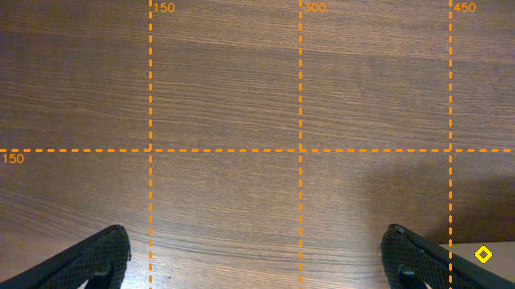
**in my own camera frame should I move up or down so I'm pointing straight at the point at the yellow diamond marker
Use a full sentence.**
In image space, the end effector points at the point at the yellow diamond marker after moving down.

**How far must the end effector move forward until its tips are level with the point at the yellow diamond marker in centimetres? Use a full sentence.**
The gripper's remaining advance to be level with the point at the yellow diamond marker is 14.5 centimeters.

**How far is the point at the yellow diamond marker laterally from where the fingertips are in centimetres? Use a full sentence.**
The side-to-side move that centers the gripper on the point at the yellow diamond marker is 26.3 centimeters right.

